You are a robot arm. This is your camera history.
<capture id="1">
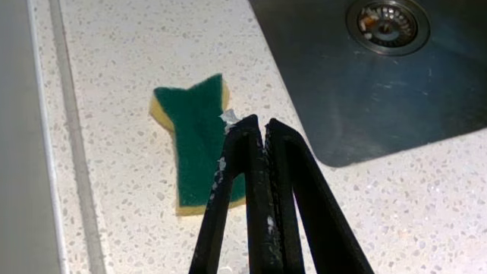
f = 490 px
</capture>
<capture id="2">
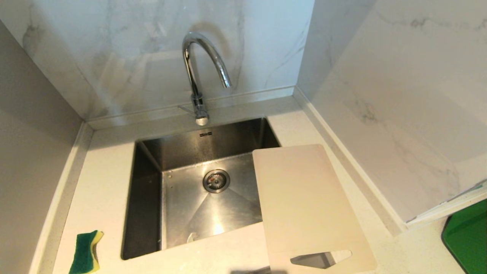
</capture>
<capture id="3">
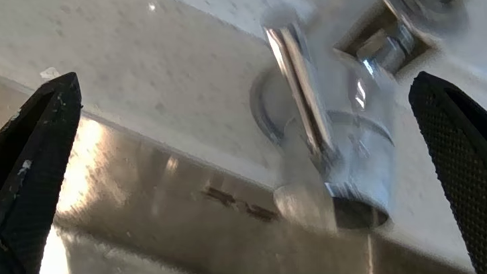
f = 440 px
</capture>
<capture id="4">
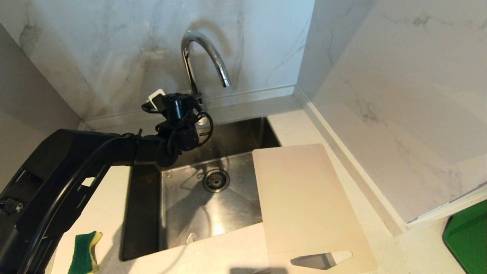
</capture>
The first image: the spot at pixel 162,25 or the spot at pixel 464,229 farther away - the spot at pixel 162,25
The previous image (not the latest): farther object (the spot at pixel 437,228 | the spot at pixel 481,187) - the spot at pixel 437,228
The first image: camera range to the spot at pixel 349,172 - 34 cm
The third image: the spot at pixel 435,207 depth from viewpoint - 34 cm
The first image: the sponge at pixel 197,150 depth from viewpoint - 34 cm
